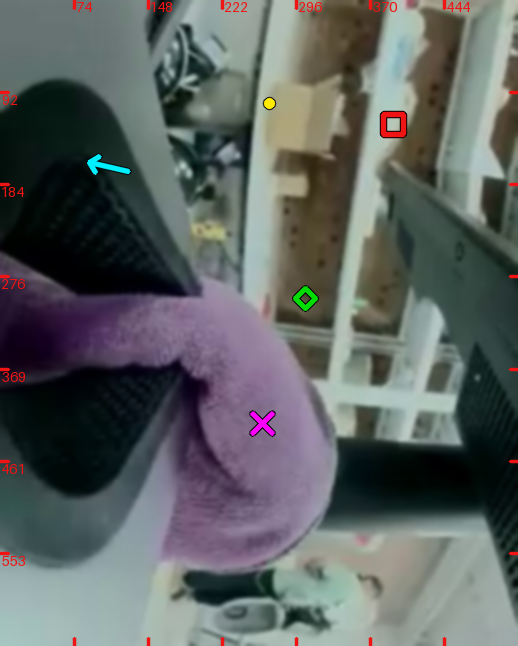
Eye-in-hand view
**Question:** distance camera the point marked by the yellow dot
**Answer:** 1.27 m

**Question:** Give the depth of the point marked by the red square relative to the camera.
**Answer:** 1.24 m

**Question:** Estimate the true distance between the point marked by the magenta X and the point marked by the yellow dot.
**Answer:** 1.44 m

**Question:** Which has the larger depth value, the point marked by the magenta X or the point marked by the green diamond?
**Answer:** the point marked by the green diamond

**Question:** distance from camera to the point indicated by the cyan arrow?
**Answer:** 0.07 m

